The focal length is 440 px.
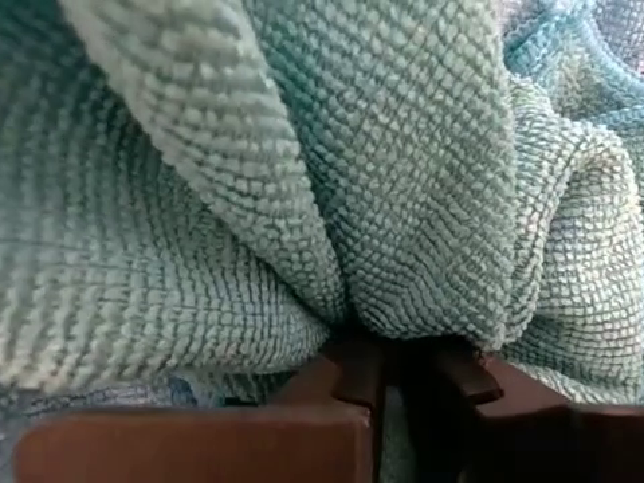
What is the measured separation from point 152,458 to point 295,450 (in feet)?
0.04

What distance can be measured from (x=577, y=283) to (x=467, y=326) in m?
0.03

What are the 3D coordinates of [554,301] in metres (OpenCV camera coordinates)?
(0.049, 0.012, 0.088)

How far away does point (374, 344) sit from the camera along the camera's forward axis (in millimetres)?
79

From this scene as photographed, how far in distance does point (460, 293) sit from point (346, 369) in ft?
0.08

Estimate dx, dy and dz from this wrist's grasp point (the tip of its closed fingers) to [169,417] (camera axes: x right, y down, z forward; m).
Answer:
(-0.029, -0.006, -0.072)

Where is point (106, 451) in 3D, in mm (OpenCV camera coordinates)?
(-18, 18, 37)

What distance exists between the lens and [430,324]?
0.252ft

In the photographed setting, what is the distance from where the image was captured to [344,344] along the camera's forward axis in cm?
7.8

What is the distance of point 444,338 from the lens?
7.8 centimetres

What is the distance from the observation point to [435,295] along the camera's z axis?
0.08 m

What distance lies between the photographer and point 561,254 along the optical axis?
0.284ft

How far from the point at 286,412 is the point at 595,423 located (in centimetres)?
2.5

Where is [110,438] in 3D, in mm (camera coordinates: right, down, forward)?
(-17, 16, 37)

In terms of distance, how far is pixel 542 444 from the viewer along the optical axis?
0.04 metres

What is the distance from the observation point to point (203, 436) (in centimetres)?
3.6

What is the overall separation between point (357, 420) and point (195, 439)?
0.044 ft

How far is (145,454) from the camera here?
0.121 ft

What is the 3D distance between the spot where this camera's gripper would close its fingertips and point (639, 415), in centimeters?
7.6
